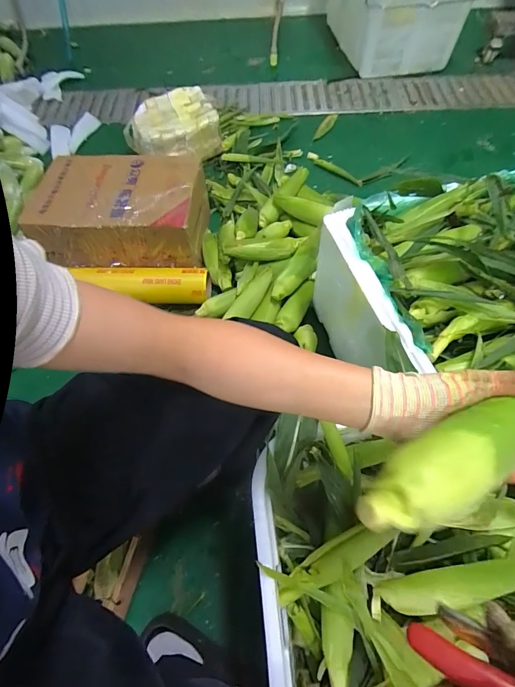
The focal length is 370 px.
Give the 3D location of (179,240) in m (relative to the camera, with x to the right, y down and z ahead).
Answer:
(-0.199, -0.263, 0.946)

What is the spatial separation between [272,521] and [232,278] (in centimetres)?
68.8

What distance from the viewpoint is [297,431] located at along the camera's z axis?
518mm

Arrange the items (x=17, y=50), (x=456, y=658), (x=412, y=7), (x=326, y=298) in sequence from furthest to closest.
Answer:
(x=17, y=50) → (x=412, y=7) → (x=326, y=298) → (x=456, y=658)

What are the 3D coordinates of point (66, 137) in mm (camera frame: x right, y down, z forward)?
(-766, -824, 1480)

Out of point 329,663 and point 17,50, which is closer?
point 329,663

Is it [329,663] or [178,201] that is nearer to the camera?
[329,663]

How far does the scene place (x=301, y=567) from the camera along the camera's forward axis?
1.545 feet

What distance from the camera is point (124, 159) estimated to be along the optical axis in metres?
1.062

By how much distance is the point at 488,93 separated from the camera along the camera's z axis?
1.521 m

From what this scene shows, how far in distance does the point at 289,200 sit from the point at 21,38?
1.777 meters

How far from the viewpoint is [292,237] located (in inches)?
42.15

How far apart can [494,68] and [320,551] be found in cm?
212.2

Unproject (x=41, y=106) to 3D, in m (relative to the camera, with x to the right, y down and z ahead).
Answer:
(-0.938, -1.031, 1.606)

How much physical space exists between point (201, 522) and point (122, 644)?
339 mm

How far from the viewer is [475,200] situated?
735 millimetres

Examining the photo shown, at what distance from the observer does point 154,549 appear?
0.722m

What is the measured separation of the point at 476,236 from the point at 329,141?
941 millimetres

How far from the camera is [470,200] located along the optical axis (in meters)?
0.739

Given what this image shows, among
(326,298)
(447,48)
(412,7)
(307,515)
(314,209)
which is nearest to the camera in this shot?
(307,515)

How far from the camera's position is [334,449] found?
1.646ft

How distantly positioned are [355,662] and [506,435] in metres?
0.358

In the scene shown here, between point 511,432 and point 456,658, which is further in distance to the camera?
point 511,432
